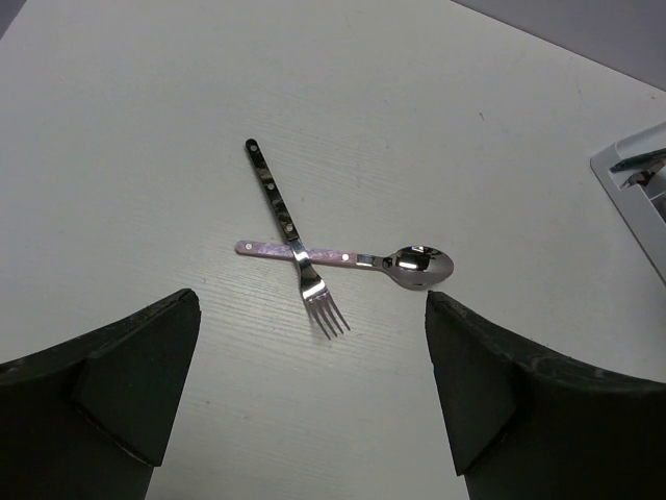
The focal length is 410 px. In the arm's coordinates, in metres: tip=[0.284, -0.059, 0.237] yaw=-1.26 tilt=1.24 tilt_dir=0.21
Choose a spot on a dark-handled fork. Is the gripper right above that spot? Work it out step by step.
Dark-handled fork: at (319, 304)
Where the gripper would land: (252, 357)
Gap right in the picture: about 0.059 m
Gap up in the picture: about 0.050 m
Picture right, in the arm's axes = (cos(yaw), sin(yaw)) = (cos(-1.26), sin(-1.26)) = (0.306, -0.952)
Picture up, in the arm's axes = (-sin(yaw), cos(yaw)) = (0.952, 0.306)
Move = gap right * picture right + gap up * picture up = 0.059 * (0.306, -0.952) + 0.050 * (0.952, 0.306) = (0.066, -0.041) m
Target = tip + move = (0.284, -0.059) + (0.066, -0.041) = (0.350, -0.100) m
Length of the move = sqrt(0.066^2 + (-0.041)^2) = 0.078 m
Lined up (within 0.02 m)? 0.078 >= 0.02, so no
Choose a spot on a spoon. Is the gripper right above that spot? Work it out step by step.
Spoon: at (414, 268)
Where the gripper would land: (252, 357)
Gap right in the picture: about 0.147 m
Gap up in the picture: about 0.086 m
Picture right, in the arm's axes = (cos(yaw), sin(yaw)) = (cos(-1.26), sin(-1.26)) = (0.306, -0.952)
Picture up, in the arm's axes = (-sin(yaw), cos(yaw)) = (0.952, 0.306)
Move = gap right * picture right + gap up * picture up = 0.147 * (0.306, -0.952) + 0.086 * (0.952, 0.306) = (0.127, -0.114) m
Target = tip + move = (0.284, -0.059) + (0.127, -0.114) = (0.411, -0.173) m
Length of the move = sqrt(0.127^2 + (-0.114)^2) = 0.171 m
Lined up (within 0.02 m)? 0.171 >= 0.02, so no
